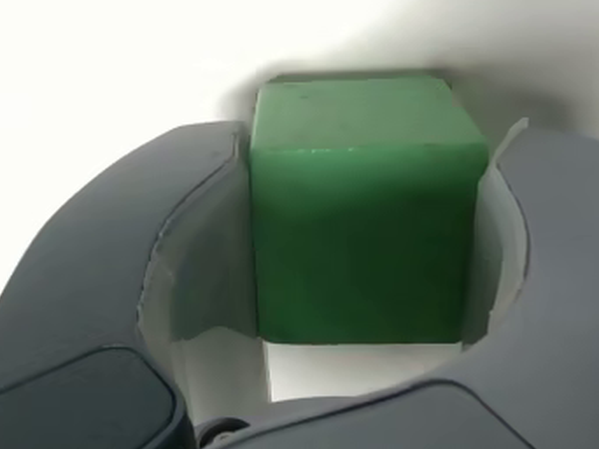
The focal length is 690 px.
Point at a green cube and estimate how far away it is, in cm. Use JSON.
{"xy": [366, 165], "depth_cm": 10.8}
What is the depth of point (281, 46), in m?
0.157
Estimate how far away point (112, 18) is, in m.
0.159
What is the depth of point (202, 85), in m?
0.163
